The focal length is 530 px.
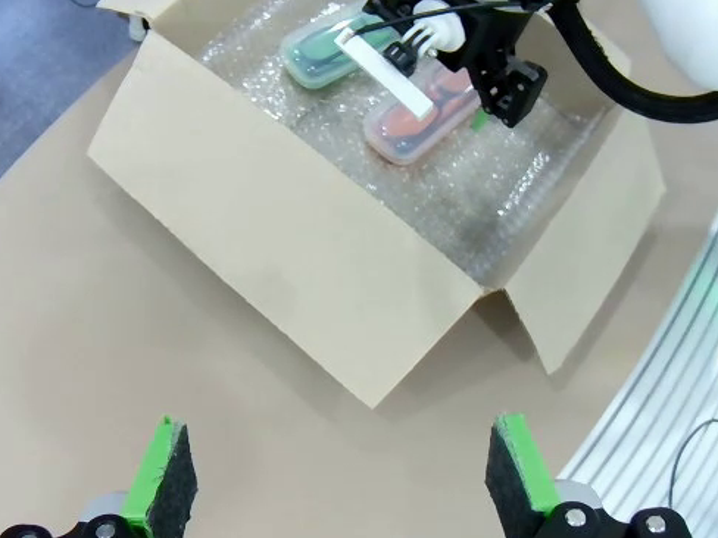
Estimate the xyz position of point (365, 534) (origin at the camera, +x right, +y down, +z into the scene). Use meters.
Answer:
(0.009, 0.228, 0.422)

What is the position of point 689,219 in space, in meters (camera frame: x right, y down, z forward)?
(0.380, -0.058, 0.530)

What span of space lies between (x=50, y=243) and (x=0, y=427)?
0.597 feet

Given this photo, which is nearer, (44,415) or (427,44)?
(427,44)

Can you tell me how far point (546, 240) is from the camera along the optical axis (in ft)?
1.263

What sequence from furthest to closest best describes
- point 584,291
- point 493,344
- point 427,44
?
1. point 493,344
2. point 584,291
3. point 427,44

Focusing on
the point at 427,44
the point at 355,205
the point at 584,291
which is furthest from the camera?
the point at 584,291

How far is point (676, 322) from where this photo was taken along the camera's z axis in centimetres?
65.3

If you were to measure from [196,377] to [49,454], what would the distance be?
0.160 meters

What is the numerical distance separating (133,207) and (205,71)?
0.494ft

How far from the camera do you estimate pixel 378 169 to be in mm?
484

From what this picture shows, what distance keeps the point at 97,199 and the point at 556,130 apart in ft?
1.513

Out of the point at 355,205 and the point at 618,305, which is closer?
the point at 355,205

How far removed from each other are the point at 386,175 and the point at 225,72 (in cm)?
18.7

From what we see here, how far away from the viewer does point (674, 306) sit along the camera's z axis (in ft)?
2.157

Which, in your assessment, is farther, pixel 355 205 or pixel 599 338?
pixel 599 338

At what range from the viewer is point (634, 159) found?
44.3 cm

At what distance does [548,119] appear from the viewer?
0.520 metres

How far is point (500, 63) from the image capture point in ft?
1.201

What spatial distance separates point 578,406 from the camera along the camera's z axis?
0.468m

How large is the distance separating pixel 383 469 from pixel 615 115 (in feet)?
1.230

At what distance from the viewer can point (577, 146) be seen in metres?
0.482

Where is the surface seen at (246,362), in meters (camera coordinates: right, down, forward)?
(-0.095, 0.080, 0.443)
